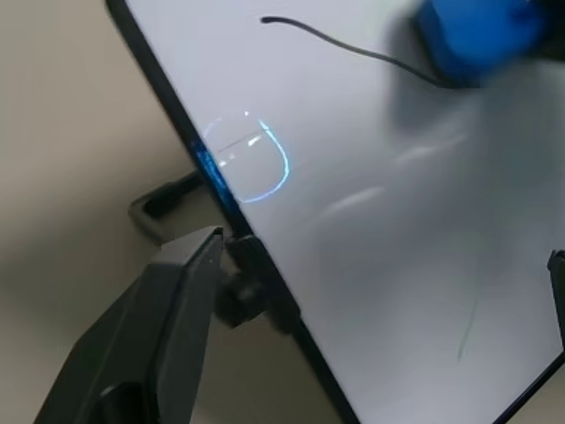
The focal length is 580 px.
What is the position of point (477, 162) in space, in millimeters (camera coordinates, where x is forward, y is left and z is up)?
(213, -73, 19)

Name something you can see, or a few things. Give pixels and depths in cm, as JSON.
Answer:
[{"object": "eraser", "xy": [473, 28], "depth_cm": 19.0}, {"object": "whiteboard", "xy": [559, 187], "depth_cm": 23.5}]

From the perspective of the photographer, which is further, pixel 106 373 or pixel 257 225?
pixel 257 225

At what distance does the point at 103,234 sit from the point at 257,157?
128mm

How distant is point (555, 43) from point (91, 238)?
21.1 centimetres

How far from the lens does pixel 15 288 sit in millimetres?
260

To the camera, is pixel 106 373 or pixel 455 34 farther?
pixel 455 34

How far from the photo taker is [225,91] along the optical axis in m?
0.166

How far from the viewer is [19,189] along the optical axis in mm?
283

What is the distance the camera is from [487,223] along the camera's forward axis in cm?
21.8

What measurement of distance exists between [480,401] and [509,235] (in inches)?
2.66

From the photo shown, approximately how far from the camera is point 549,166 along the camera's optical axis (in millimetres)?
231

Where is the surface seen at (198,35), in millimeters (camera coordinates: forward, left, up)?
(162, 22, 48)

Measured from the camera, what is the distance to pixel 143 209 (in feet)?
0.868

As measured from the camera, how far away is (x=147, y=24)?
0.156 metres

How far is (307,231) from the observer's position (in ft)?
0.597

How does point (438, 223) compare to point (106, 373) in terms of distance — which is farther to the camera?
point (438, 223)

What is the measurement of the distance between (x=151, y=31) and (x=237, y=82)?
26 mm
